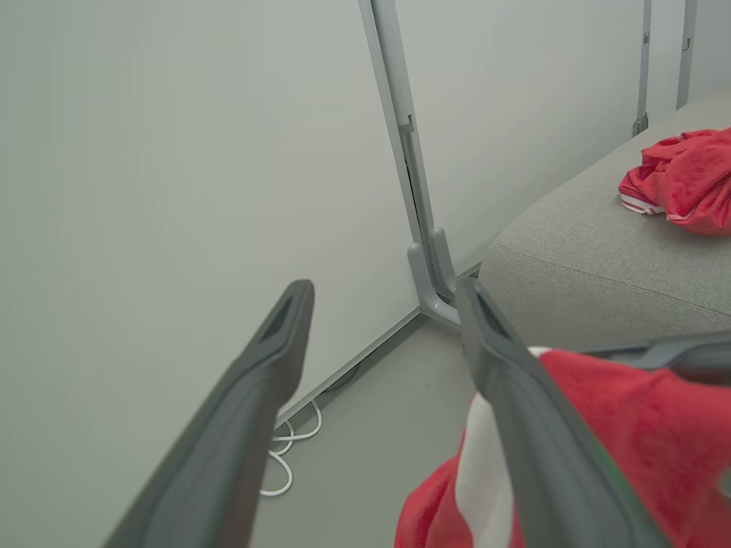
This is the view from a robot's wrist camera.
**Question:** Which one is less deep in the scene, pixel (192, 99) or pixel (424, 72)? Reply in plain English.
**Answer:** Of pixel (192, 99) and pixel (424, 72), the camera is closer to pixel (192, 99).

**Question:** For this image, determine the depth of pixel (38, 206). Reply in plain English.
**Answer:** The z-distance from the camera to pixel (38, 206) is 445 mm.

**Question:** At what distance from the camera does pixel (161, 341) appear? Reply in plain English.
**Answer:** Relative to the camera, pixel (161, 341) sits at a depth of 568 mm.

